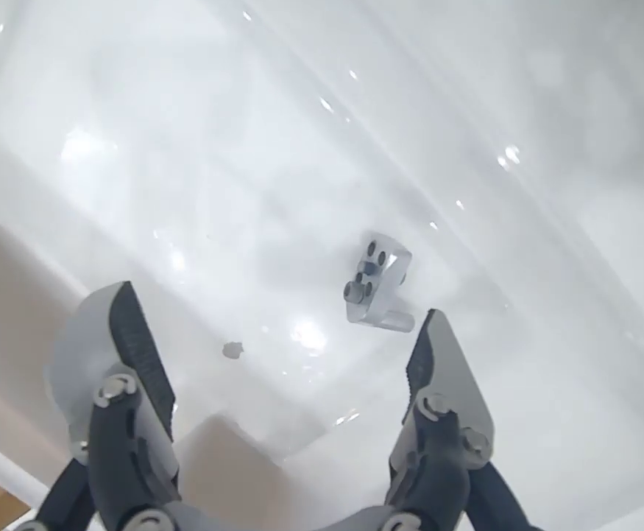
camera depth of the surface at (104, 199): 6.6 in
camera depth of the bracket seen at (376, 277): 6.5 in
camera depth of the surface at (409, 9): 5.9 in
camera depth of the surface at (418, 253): 7.0 in
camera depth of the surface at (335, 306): 7.3 in
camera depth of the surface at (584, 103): 6.3 in
